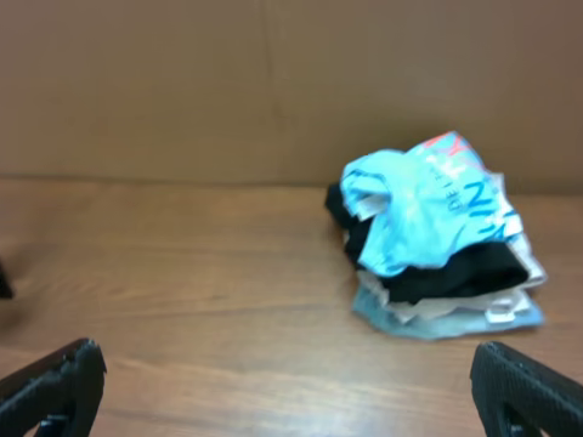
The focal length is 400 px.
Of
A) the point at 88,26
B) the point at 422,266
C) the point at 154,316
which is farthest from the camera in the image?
the point at 154,316

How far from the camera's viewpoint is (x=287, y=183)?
0.817 m

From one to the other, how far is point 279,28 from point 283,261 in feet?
1.246

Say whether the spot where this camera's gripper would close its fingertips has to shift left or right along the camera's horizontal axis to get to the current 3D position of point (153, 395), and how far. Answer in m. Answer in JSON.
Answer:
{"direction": "left", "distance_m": 0.206}

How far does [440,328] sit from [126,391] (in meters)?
0.482

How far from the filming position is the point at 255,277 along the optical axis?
0.695 meters

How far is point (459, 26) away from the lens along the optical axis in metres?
0.499

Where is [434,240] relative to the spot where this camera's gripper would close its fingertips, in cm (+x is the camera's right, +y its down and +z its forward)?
(18.4, -0.6, 41.2)

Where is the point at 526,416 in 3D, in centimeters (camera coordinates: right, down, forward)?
(4.6, 3.9, 7.7)

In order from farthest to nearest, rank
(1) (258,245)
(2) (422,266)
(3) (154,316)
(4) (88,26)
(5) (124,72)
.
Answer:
(1) (258,245)
(3) (154,316)
(5) (124,72)
(4) (88,26)
(2) (422,266)

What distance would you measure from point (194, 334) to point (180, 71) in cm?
41.9

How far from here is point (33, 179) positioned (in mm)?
903

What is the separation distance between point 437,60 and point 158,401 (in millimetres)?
635

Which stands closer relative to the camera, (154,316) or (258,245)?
(154,316)

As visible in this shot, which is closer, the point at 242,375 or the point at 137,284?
the point at 242,375

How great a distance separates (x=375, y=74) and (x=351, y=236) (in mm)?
238

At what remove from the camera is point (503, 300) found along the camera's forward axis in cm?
54.8

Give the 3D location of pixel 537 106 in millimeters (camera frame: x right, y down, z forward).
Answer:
(369, -169, 591)

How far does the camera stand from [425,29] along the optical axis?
508 mm

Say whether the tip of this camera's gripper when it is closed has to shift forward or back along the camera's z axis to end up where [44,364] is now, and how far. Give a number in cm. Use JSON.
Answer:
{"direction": "back", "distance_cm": 2.0}

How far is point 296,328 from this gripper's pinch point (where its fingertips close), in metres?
0.554

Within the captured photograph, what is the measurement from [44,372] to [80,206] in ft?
2.839

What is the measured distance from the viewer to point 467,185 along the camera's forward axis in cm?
52.5

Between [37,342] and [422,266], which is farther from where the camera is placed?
[37,342]

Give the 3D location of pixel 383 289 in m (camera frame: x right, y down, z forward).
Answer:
(0.133, 0.103, 0.573)

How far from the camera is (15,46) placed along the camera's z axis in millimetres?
595

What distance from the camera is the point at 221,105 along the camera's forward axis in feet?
2.146
